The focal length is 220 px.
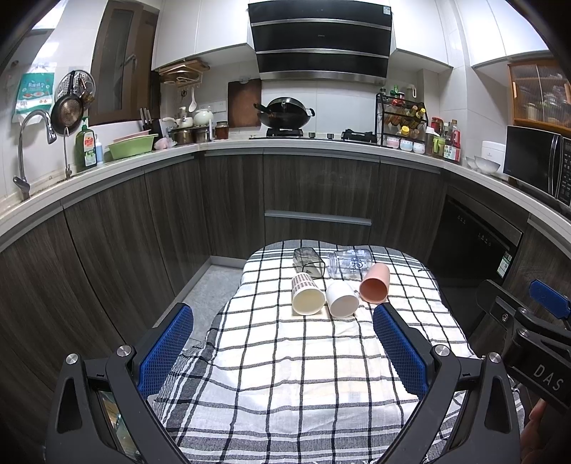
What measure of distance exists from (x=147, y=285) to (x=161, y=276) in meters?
0.11

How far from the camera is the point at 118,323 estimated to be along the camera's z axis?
2.087 ft

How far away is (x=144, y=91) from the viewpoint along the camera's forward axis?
44.42 inches

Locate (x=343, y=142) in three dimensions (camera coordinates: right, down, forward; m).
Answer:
(0.289, -0.482, 0.957)

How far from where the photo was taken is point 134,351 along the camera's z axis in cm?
6.4

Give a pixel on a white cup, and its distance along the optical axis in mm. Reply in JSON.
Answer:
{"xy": [342, 299], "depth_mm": 446}

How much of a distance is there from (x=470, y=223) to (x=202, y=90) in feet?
6.60

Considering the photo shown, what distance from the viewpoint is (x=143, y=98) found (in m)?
1.14

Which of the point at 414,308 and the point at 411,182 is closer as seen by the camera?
the point at 414,308

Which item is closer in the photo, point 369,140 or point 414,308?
point 414,308

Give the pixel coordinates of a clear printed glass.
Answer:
(350, 263)

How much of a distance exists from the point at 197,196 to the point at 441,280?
4.725ft

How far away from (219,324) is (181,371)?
144 millimetres

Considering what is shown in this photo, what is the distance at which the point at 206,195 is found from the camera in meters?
1.25

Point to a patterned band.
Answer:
(303,281)

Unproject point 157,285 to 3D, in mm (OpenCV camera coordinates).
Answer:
(-596, 207, 905)

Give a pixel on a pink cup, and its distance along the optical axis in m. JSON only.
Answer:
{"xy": [375, 284], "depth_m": 0.515}

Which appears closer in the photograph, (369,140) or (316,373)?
(316,373)

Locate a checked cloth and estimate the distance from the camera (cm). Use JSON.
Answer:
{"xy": [286, 375], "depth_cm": 33.8}

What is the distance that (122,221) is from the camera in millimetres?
657

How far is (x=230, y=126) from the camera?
5.010 ft

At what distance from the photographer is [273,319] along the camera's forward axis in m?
0.46

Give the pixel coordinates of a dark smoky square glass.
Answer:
(309, 262)
